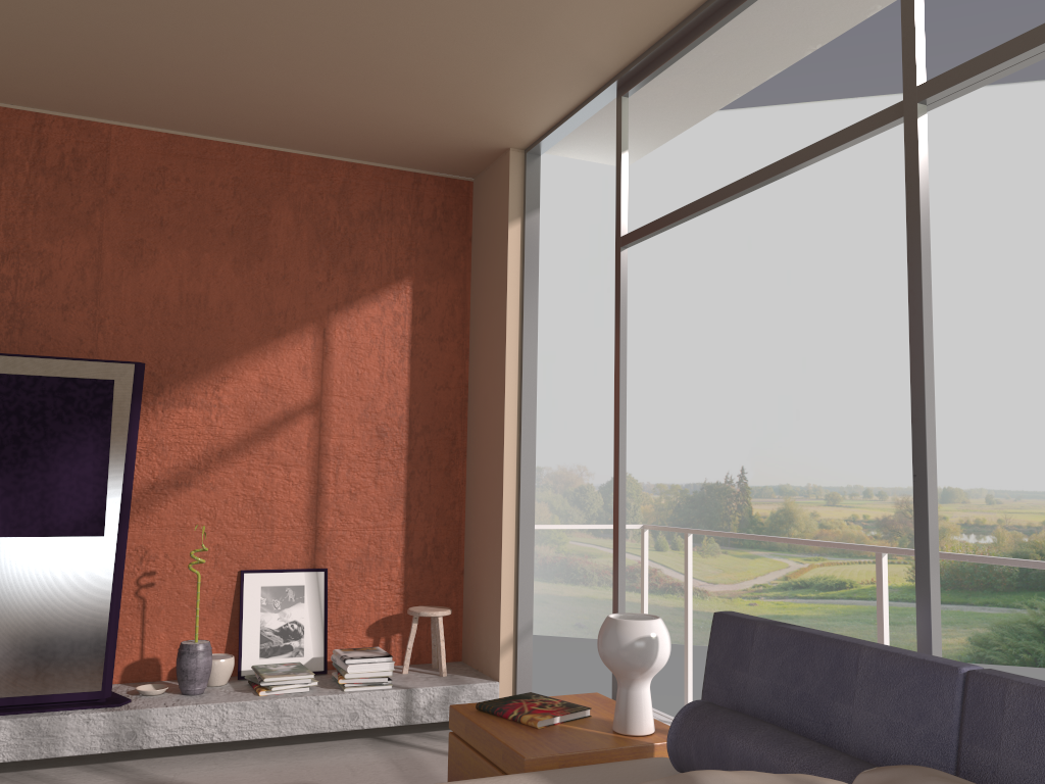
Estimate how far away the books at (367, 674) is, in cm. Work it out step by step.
Edges: (335, 669), (393, 670)
True size ≈ 30.0 cm
Size in pixels = √((393 - 335)² + (670 - 669)²) = 58 px
Focal length ≈ 900 px
Distance from the camera = focal length · true size / size in pixels = 900 · 30.0 / 58 = 465.5 cm
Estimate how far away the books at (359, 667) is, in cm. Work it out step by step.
Edges: (332, 664), (394, 666)
True size ≈ 31.6 cm
Size in pixels = √((394 - 332)² + (666 - 664)²) = 62 px
Distance from the camera = focal length · true size / size in pixels = 900 · 31.6 / 62 = 458.7 cm
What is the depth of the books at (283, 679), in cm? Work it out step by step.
Edges: (258, 683), (314, 678)
True size ≈ 28.1 cm
Size in pixels = √((314 - 258)² + (683 - 678)²) = 56 px
Distance from the camera = focal length · true size / size in pixels = 900 · 28.1 / 56 = 451.6 cm
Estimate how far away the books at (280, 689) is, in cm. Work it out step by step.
Edges: (252, 687), (317, 684)
True size ≈ 32.4 cm
Size in pixels = √((317 - 252)² + (687 - 684)²) = 65 px
Distance from the camera = focal length · true size / size in pixels = 900 · 32.4 / 65 = 448.6 cm
